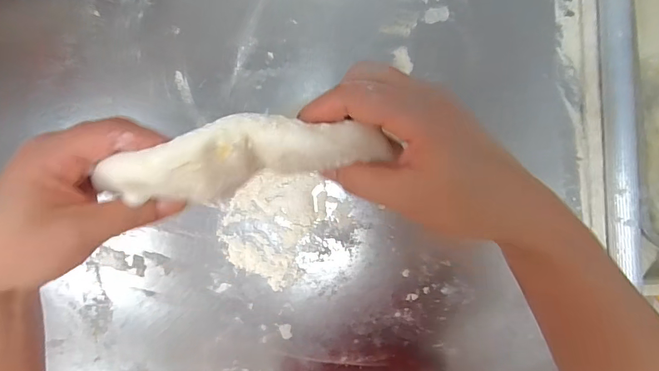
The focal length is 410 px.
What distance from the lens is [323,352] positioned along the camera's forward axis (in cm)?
51.8

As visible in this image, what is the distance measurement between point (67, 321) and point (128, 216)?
1.371 feet

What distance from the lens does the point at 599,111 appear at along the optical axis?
47.3 centimetres

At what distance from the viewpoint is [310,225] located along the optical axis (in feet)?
1.674

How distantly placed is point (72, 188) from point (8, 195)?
0.027 metres

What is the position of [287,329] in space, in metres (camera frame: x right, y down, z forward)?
(-0.053, 0.177, 0.515)

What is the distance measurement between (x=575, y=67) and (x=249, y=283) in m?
0.466

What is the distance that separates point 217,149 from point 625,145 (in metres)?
0.465

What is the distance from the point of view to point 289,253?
514 millimetres

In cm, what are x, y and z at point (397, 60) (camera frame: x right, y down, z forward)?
(8.1, -14.9, 48.8)

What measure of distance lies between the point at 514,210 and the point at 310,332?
1.187 ft

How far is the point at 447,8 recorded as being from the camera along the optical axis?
1.586ft

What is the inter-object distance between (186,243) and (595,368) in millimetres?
435

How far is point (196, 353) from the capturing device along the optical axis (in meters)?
0.530

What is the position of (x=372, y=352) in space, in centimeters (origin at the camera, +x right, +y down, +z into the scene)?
(5.2, 20.4, 51.5)

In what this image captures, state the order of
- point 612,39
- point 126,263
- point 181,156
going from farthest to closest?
point 126,263, point 612,39, point 181,156

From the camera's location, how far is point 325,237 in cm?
51.0

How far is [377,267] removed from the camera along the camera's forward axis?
0.510 metres

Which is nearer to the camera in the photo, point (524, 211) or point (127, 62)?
point (524, 211)

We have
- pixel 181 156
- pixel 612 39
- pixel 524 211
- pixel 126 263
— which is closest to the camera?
pixel 181 156

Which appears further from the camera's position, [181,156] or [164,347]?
[164,347]

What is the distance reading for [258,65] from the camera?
1.647 ft
